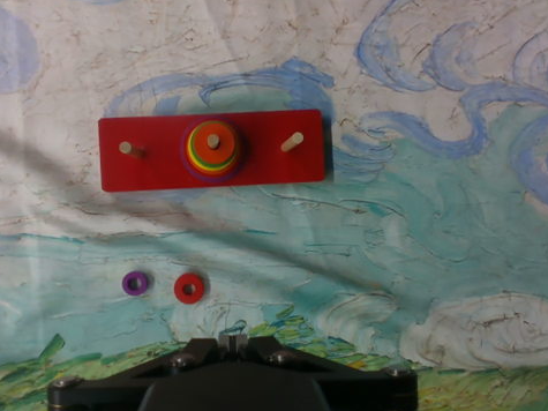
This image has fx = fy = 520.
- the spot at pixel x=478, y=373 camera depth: 447 mm
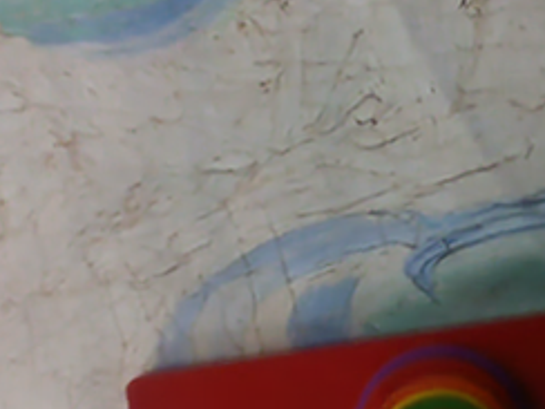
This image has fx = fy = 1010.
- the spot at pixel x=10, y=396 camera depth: 322 mm
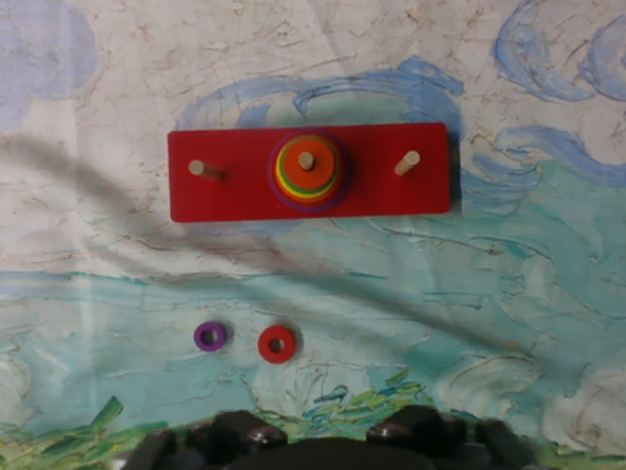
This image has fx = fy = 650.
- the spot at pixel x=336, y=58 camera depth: 431 mm
